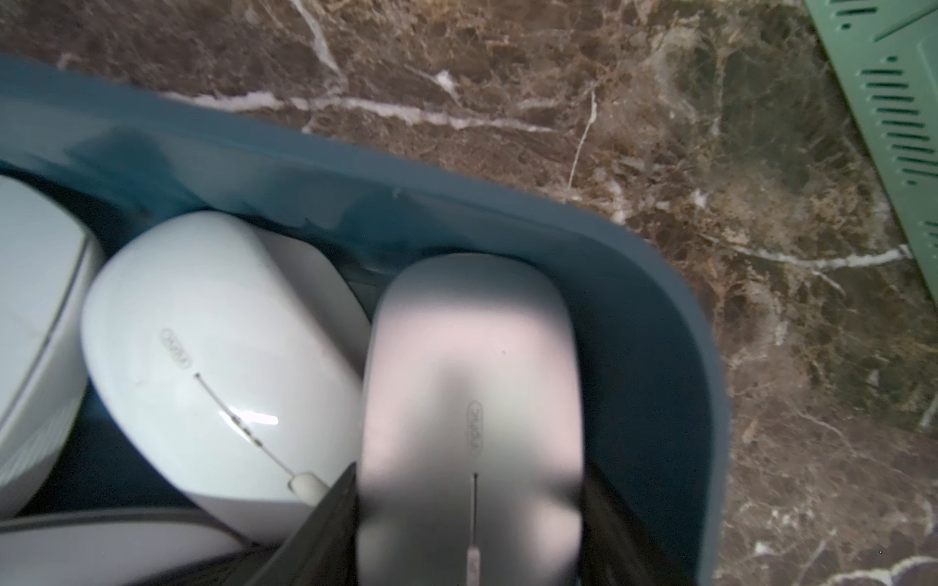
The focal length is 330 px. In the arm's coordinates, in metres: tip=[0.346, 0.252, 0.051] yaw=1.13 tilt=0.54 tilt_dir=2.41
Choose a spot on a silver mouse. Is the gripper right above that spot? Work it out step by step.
Silver mouse: pixel (470, 465)
Spot straight below the gripper: (467, 481)
Error right in the picture ≈ -0.002 m
Error up in the picture ≈ 0.010 m
Picture right, in the arm's axes = (cos(yaw), sin(yaw)) = (cos(1.13), sin(1.13)) = (0.427, 0.904)
Picture up, in the arm's axes = (-sin(yaw), cos(yaw)) = (-0.904, 0.427)
Move = error right * picture right + error up * picture up = -0.002 * (0.427, 0.904) + 0.010 * (-0.904, 0.427) = (-0.010, 0.002) m
Target = tip + move = (0.346, 0.252) + (-0.010, 0.002) = (0.336, 0.254) m
Length of the move = sqrt((-0.010)^2 + 0.002^2) = 0.010 m
Lined up (within 0.02 m)? 0.010 < 0.02, so yes
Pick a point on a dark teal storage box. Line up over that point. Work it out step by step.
Dark teal storage box: pixel (161, 159)
Spot straight below the gripper: (467, 481)
Error right in the picture ≈ -0.069 m
Error up in the picture ≈ 0.075 m
Picture right, in the arm's axes = (cos(yaw), sin(yaw)) = (cos(1.13), sin(1.13)) = (0.427, 0.904)
Picture up, in the arm's axes = (-sin(yaw), cos(yaw)) = (-0.904, 0.427)
Move = error right * picture right + error up * picture up = -0.069 * (0.427, 0.904) + 0.075 * (-0.904, 0.427) = (-0.097, -0.030) m
Target = tip + move = (0.346, 0.252) + (-0.097, -0.030) = (0.249, 0.222) m
Length of the move = sqrt((-0.097)^2 + (-0.030)^2) = 0.102 m
Lined up already (within 0.02 m)? 0.102 >= 0.02, so no
